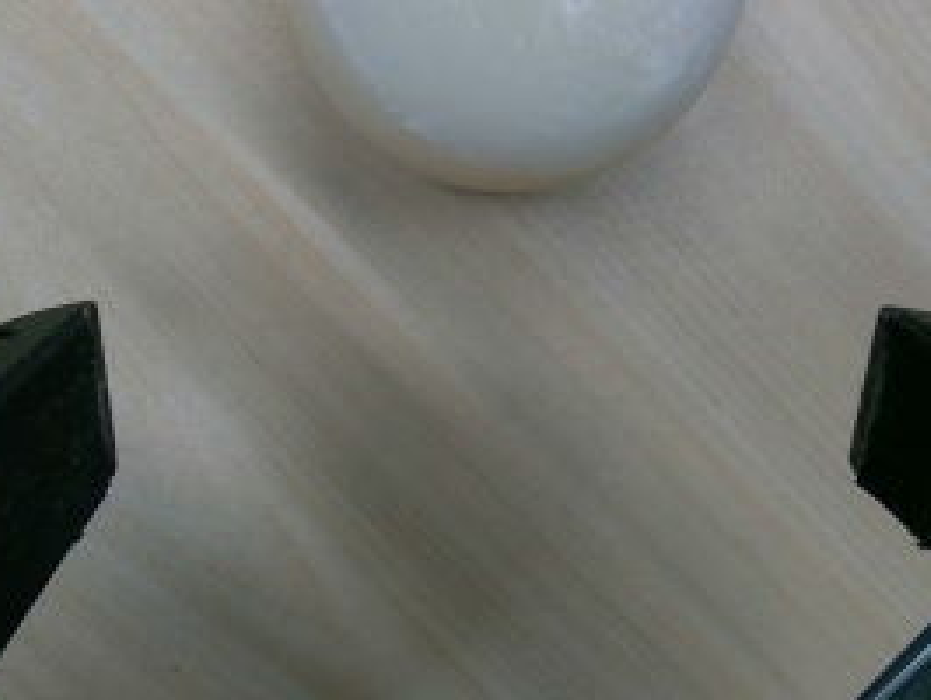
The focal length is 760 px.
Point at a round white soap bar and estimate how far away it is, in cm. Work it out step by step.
Position in the image: (523, 8)
Opposite edges: (295, 26), (733, 26)
Size in the image = 733 - 295 = 438 px
Actual size ≈ 5.9 cm
Depth = focal length × actual size / size in the image = 760 × 5.9 / 438 = 10.2 cm
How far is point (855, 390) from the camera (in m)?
0.15
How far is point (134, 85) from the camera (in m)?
0.13
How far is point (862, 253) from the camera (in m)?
0.15
